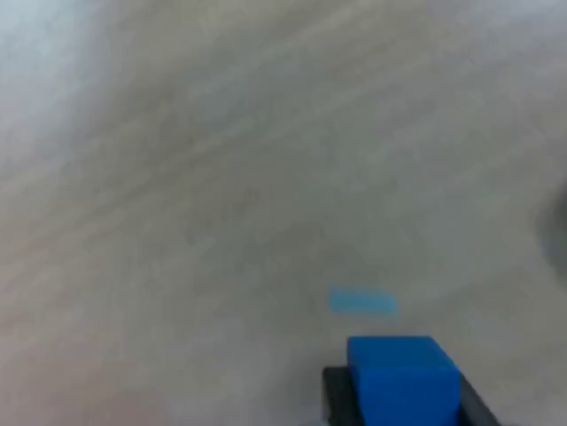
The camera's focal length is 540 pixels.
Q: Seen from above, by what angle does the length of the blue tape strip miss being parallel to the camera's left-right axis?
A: 3 deg
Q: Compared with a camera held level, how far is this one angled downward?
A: 81 deg
